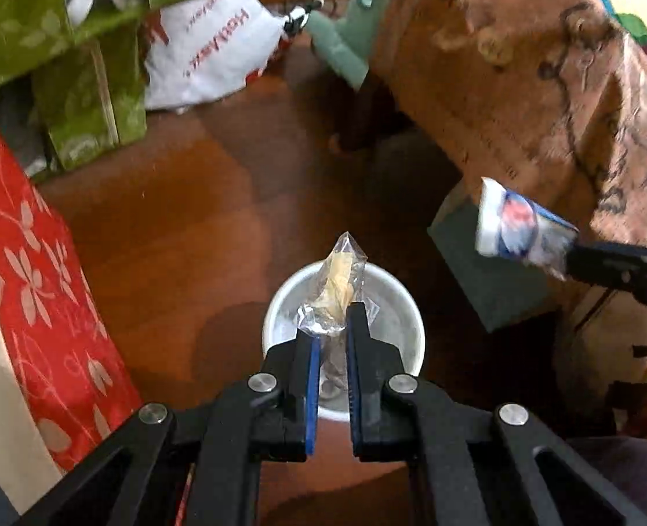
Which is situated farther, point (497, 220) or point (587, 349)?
point (587, 349)

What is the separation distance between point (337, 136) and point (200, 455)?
2.332 feet

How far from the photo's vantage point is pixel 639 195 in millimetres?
254

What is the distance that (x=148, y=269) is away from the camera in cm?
52.3

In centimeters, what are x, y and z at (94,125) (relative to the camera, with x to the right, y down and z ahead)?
(-39.3, -22.1, 48.0)

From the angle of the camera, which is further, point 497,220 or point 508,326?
point 508,326

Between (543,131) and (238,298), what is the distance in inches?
18.51

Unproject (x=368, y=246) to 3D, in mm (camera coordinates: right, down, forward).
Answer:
(80, -29, 631)

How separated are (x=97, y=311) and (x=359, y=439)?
53.1 centimetres

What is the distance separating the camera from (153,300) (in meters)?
0.511

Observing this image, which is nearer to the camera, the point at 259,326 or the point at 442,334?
the point at 259,326

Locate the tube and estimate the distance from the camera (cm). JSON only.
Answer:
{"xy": [523, 231], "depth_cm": 13.3}

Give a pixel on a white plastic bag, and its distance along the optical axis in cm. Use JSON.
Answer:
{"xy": [213, 49], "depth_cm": 55.8}

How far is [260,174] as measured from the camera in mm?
631

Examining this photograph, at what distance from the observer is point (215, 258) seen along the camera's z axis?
55.9 centimetres

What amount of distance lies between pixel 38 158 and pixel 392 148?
2.370 feet

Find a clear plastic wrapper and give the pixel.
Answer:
[341, 278]

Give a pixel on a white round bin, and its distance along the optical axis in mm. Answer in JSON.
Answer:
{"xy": [407, 315], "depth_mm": 419}

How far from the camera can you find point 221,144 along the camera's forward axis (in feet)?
2.075

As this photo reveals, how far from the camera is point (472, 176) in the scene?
0.342 metres

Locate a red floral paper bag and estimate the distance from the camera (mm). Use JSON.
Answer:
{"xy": [39, 280], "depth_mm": 270}

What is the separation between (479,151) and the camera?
1.143 feet

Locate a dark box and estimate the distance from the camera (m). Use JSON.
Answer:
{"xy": [479, 275], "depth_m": 0.605}
